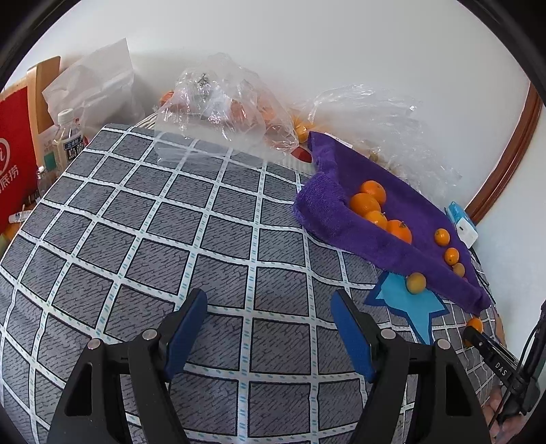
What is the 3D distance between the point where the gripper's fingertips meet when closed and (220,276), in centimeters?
3.4

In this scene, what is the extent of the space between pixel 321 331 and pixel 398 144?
443 mm

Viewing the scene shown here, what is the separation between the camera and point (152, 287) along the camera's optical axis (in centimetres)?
11.1

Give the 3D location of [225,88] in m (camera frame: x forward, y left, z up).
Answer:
(0.236, 0.062, 0.208)

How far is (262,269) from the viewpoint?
14.8 cm

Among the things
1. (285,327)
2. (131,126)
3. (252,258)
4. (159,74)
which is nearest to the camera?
(285,327)

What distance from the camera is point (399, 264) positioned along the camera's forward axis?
0.626ft

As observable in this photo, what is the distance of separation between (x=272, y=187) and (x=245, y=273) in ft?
0.350

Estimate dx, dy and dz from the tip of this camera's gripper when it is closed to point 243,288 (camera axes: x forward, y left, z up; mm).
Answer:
(4, 17, 1)

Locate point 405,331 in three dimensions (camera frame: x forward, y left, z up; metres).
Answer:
(0.154, -0.129, -0.090)

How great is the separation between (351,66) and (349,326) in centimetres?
47.4

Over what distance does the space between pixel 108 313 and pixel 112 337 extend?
0.59 inches

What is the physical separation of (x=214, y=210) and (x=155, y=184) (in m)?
0.060

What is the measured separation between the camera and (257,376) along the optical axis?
0.099 metres

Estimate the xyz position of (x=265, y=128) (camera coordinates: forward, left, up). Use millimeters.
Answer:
(245, 5, 140)

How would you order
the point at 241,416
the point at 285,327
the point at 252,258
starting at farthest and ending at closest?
the point at 252,258 → the point at 285,327 → the point at 241,416

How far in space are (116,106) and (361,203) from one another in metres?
0.446

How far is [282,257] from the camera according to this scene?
0.522 ft

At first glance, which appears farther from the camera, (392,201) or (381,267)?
(392,201)

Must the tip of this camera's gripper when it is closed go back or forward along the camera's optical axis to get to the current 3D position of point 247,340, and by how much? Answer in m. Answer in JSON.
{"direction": "back", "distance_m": 0.018}

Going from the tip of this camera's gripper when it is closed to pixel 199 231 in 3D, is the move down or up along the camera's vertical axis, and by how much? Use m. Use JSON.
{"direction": "up", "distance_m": 0.039}

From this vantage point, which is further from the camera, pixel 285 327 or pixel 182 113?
pixel 182 113

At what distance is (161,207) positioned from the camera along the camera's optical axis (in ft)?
0.494

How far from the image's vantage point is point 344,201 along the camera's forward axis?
0.177m

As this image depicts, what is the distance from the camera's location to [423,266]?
0.188 meters

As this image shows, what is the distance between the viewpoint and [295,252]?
0.165m

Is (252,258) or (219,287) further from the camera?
(252,258)
